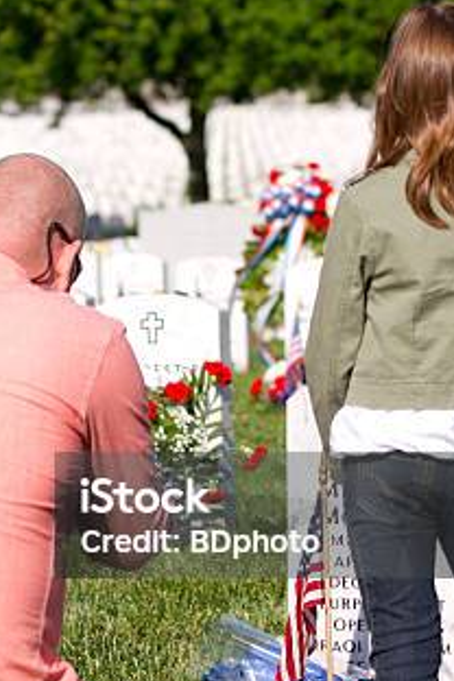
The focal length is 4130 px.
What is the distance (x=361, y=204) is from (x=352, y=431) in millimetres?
459

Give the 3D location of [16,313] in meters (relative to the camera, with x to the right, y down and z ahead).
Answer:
(-0.41, -0.05, 7.97)

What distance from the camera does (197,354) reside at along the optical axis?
14.0m

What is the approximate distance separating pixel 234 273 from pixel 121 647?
16512 millimetres

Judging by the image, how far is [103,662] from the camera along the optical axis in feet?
40.5

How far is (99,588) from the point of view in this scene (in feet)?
47.2

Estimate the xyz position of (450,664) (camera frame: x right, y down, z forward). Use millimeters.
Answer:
(606, 878, 11210)

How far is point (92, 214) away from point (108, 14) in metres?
4.63

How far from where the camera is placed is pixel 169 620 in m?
13.5

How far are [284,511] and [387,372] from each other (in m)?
2.29

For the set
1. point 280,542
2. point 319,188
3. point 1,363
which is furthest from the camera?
point 319,188

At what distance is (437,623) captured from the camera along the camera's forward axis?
8.46 m

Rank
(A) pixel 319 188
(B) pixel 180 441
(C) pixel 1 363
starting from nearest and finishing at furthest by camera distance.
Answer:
(C) pixel 1 363, (B) pixel 180 441, (A) pixel 319 188

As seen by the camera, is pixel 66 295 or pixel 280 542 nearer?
pixel 66 295

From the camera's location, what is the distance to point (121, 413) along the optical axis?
804 centimetres

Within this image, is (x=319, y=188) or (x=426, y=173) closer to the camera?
(x=426, y=173)

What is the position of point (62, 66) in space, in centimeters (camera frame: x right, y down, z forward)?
(-267, -444, 6679)

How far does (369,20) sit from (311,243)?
31189 millimetres

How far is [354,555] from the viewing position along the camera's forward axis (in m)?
8.45

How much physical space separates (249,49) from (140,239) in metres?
25.2

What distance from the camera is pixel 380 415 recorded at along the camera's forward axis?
27.1 feet

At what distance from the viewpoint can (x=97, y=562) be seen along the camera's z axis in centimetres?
839

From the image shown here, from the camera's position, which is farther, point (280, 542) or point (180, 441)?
point (180, 441)
